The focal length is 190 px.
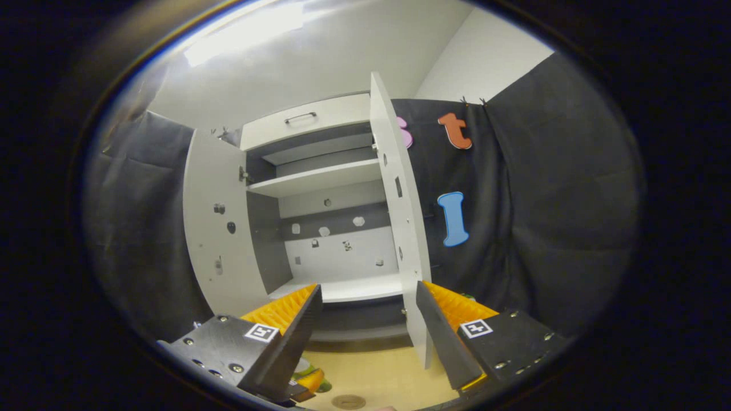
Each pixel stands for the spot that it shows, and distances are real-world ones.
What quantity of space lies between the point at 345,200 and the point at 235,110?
79.43 inches

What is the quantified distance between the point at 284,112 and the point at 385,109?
1.523 ft

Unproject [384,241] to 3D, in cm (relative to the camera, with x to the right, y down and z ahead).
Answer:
(7.7, 15.6, 77.3)

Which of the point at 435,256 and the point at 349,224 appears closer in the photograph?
the point at 349,224

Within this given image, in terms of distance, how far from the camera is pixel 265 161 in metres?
0.68

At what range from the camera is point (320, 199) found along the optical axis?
783 mm

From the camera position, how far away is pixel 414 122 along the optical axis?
0.88 metres

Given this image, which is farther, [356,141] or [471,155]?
[471,155]

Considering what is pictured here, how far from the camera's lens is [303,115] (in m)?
0.53

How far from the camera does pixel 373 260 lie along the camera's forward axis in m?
0.77

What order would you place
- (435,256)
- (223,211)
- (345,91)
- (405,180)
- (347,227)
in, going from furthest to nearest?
(345,91), (435,256), (347,227), (223,211), (405,180)

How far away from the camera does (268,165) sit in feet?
2.34

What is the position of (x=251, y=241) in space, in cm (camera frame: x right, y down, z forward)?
(-37.9, 11.7, 51.2)

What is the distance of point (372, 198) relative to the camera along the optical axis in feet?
2.55

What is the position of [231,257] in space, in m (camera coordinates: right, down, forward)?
(-0.368, 0.148, 0.385)

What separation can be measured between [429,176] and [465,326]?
2.921 feet

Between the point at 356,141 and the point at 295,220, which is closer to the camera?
the point at 356,141

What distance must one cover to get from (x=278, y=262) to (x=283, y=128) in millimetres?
596

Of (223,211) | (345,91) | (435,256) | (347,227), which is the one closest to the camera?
(223,211)

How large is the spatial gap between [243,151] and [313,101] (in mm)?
324

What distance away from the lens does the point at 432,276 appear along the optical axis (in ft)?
2.85

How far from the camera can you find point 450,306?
0.10 meters

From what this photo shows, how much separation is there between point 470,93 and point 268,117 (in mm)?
1376
